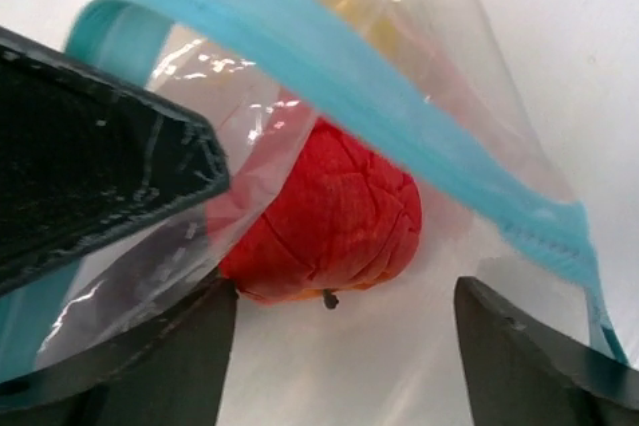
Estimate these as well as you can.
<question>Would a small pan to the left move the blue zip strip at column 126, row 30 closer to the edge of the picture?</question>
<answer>no</answer>
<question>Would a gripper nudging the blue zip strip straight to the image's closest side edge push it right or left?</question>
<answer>left</answer>
